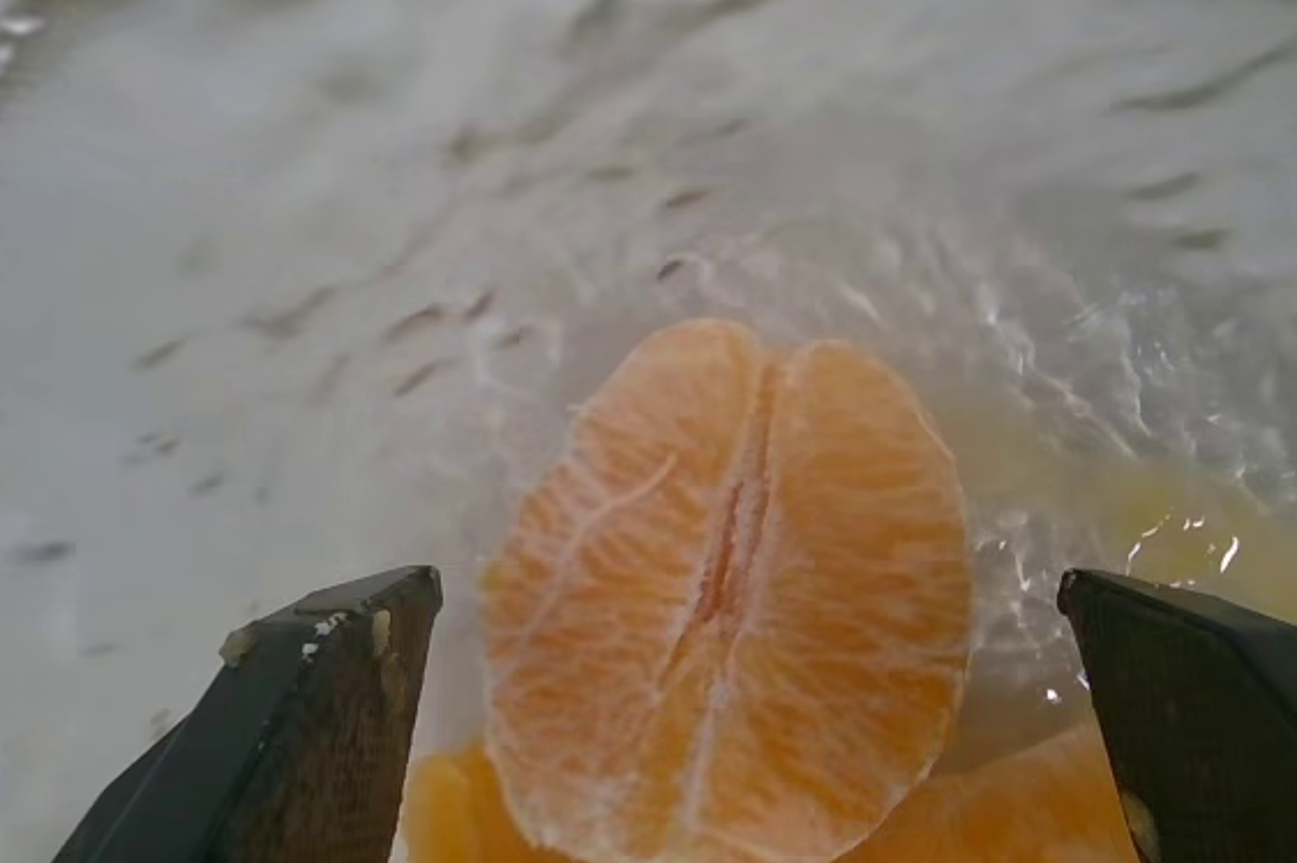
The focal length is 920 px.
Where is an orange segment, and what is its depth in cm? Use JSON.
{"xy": [725, 594], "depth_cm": 9.8}
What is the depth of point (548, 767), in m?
0.10
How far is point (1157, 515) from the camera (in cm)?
11.7
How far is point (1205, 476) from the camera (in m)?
0.12
